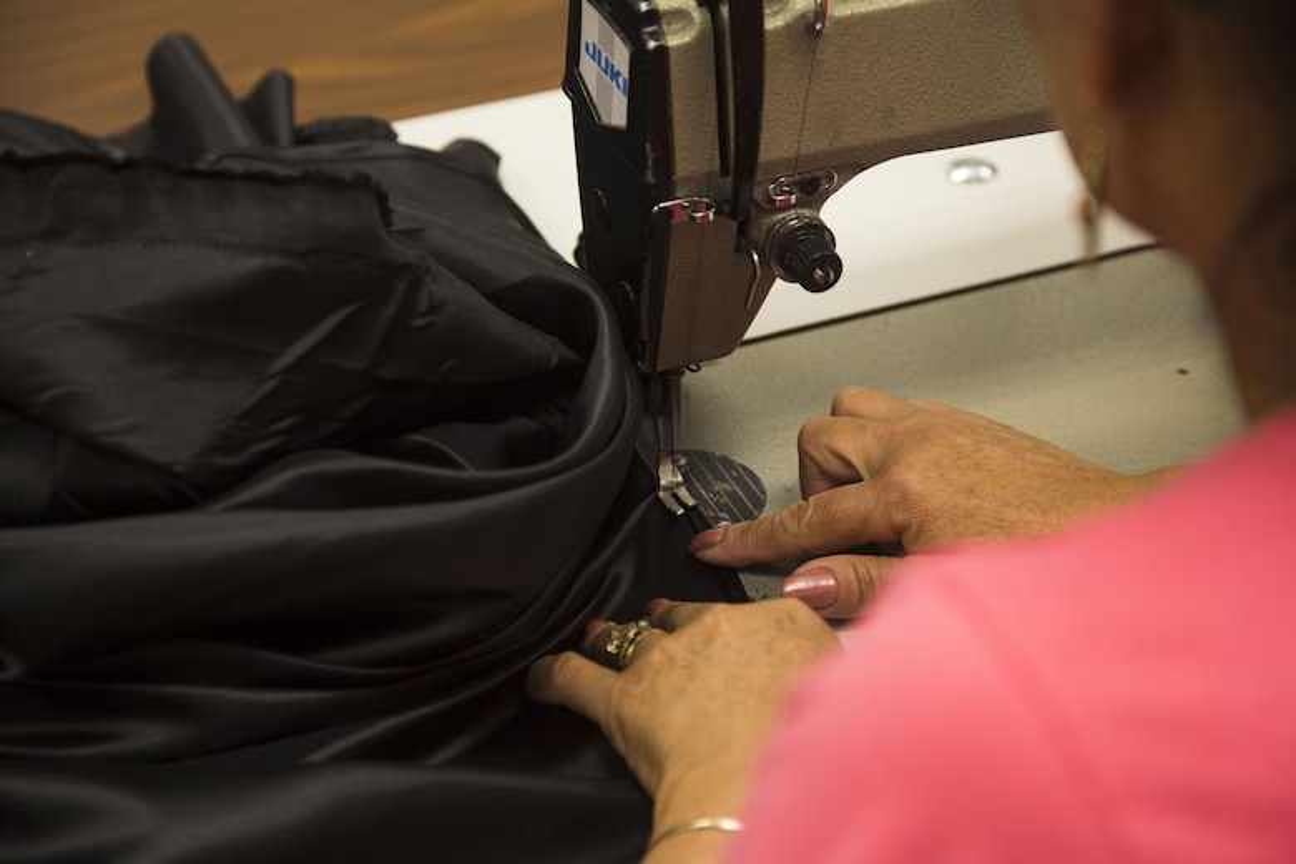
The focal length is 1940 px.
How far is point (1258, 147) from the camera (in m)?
0.594
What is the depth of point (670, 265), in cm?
97.7
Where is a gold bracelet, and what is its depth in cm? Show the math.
Pixel: (698, 826)
Edge pixels: (648, 841), (741, 823)
Apparent size = sqrt((741 - 648)^2 + (841 - 823)^2) = 95 px
Real size ≈ 4.0 cm
Depth = focal length * real size / apparent size = 1940 * 4.0 / 95 = 81.7 cm
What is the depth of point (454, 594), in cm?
91.0
